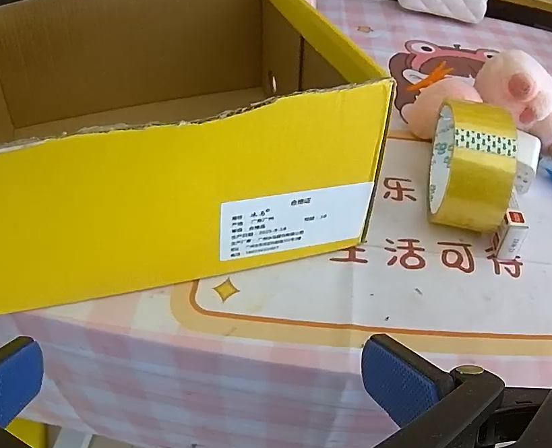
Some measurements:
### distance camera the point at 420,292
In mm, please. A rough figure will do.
291

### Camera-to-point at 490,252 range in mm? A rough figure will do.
317

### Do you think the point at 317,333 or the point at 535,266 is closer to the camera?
point at 317,333

